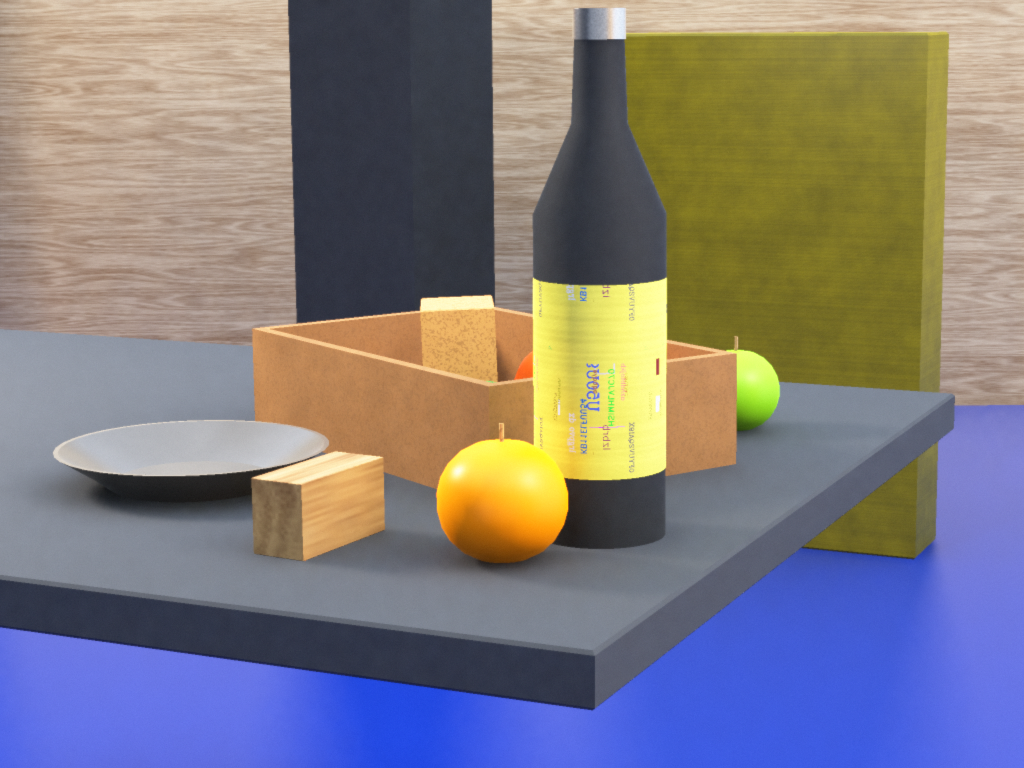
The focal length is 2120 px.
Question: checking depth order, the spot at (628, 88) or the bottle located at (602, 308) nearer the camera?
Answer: The bottle located at (602, 308) is closer to the camera.

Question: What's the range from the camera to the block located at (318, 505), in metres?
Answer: Roughly 1.18m from the viewpoint.

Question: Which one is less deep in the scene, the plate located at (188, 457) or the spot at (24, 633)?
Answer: The closer one is the plate located at (188, 457).

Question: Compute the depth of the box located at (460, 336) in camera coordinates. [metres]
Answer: Maybe 1.42m.

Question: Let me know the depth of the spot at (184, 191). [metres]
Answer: 4.85m or so.

